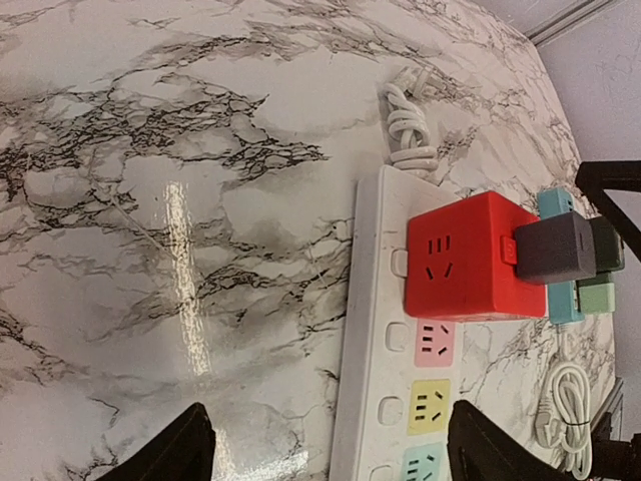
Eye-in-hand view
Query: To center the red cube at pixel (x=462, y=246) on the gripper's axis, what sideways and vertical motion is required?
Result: 6.4 centimetres right, 2.3 centimetres up
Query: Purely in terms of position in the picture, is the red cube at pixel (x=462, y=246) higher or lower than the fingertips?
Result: higher
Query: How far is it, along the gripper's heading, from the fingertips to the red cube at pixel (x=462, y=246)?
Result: 7.9 centimetres
